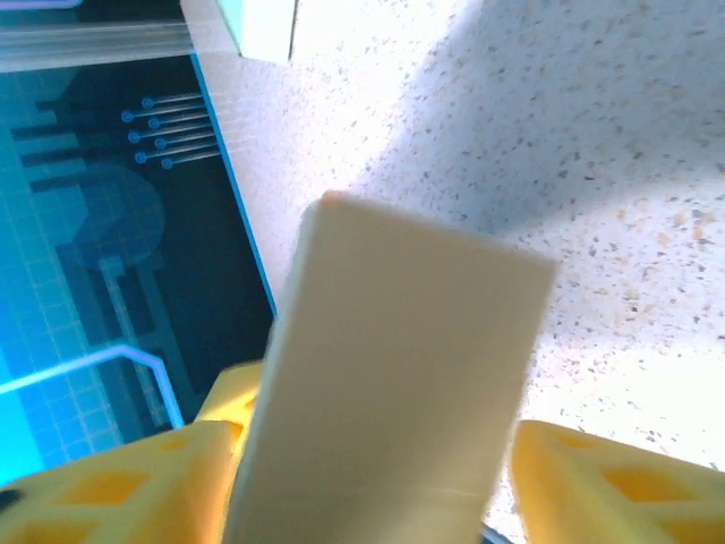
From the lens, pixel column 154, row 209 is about 77.1 centimeters away.
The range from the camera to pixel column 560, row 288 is 20.3 centimeters.
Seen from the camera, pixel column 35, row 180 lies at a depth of 70.3 centimeters.
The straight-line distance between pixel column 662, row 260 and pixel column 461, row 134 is 11.4 centimeters.
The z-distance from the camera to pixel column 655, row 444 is 18.2 centimeters.
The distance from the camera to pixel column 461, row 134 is 23.0 centimeters.
